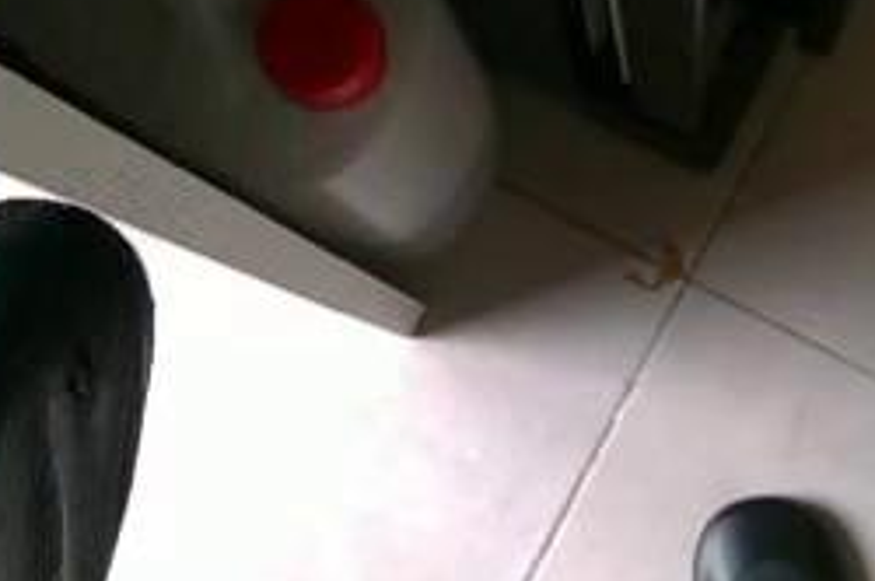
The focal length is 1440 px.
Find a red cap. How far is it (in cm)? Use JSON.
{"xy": [320, 40], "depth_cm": 47.4}
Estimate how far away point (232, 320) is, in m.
0.714
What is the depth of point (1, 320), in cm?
7.9
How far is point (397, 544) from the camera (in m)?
0.687
